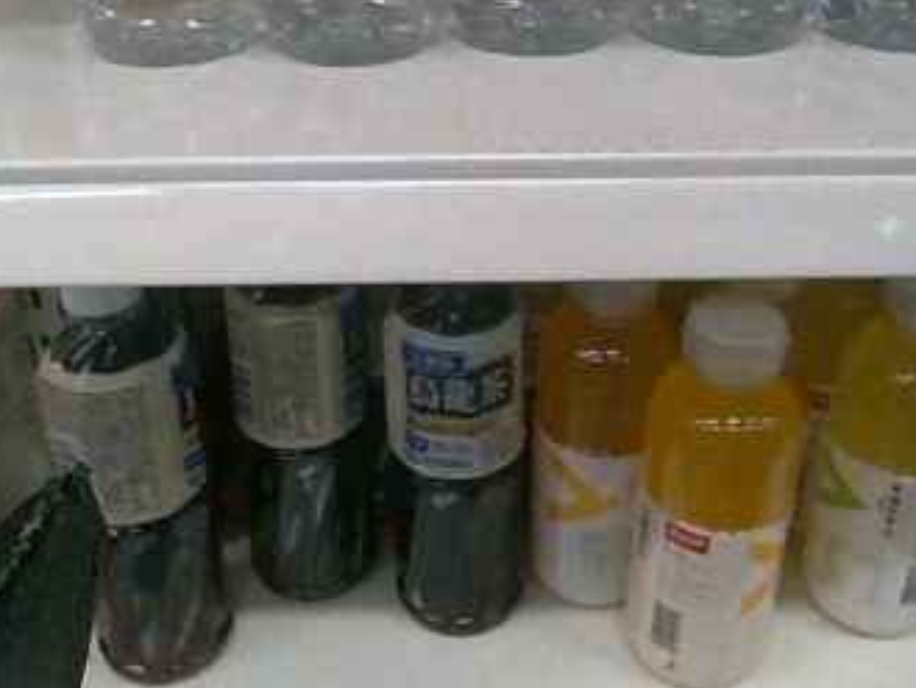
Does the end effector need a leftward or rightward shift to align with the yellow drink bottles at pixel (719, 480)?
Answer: right
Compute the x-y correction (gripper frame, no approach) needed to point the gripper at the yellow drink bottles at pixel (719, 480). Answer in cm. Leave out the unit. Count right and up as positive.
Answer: [10.1, -23.3]
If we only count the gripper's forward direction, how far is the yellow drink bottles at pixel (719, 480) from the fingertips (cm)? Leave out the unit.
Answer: 27.0
